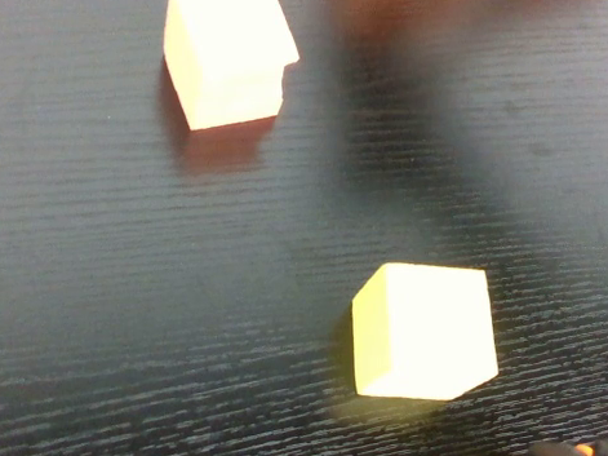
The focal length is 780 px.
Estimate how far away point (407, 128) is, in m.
0.331
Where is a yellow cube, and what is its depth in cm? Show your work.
Pixel: (421, 318)
Endpoints: (354, 331), (492, 331)
Apparent size = 492 - 354 = 138 px
Real size ≈ 4.9 cm
Distance from the camera = focal length · real size / apparent size = 780 · 4.9 / 138 = 27.7 cm
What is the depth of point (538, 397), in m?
0.294
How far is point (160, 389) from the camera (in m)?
0.264
